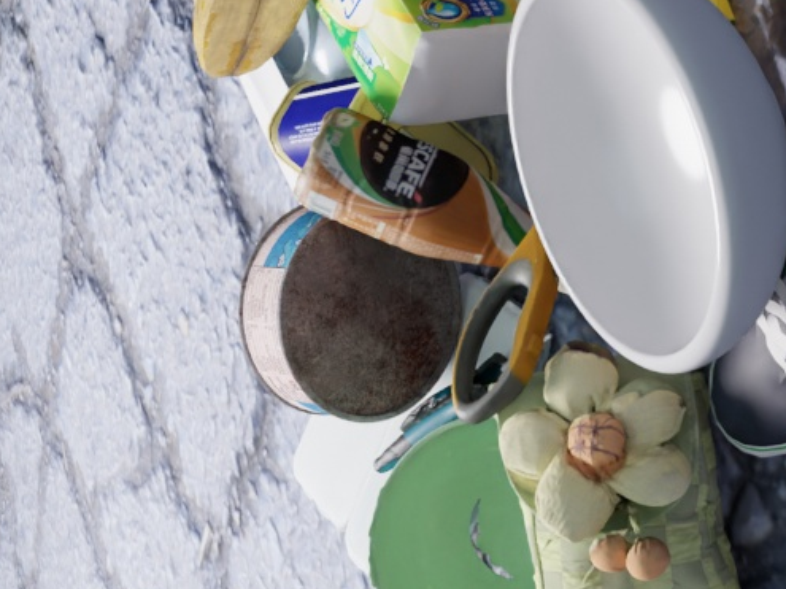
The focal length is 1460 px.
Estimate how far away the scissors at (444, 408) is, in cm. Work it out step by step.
Edge pixels: (372, 462), (505, 364)
Actual size across the line of sight ~ 9.6 cm
Apparent size = sqrt((505 - 372)**2 + (462 - 364)**2) = 165 px
Distance = focal length * actual size / apparent size = 1460 * 9.6 / 165 = 84.9 cm
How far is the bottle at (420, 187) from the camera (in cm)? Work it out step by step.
Edge pixels: (309, 151), (545, 255)
Actual size across the line of sight ~ 14.2 cm
Apparent size = sqrt((545 - 309)**2 + (255 - 151)**2) = 258 px
Distance = focal length * actual size / apparent size = 1460 * 14.2 / 258 = 80.4 cm
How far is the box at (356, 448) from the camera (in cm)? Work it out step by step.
Edge pixels: (478, 277), (325, 520)
Actual size across the line of sight ~ 18.3 cm
Apparent size = sqrt((478 - 325)**2 + (520 - 277)**2) = 287 px
Distance = focal length * actual size / apparent size = 1460 * 18.3 / 287 = 93.1 cm
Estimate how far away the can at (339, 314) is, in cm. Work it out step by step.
Edge pixels: (243, 280), (453, 357)
Actual size across the line of sight ~ 13.1 cm
Apparent size = sqrt((453 - 243)**2 + (357 - 280)**2) = 224 px
Distance = focal length * actual size / apparent size = 1460 * 13.1 / 224 = 85.4 cm
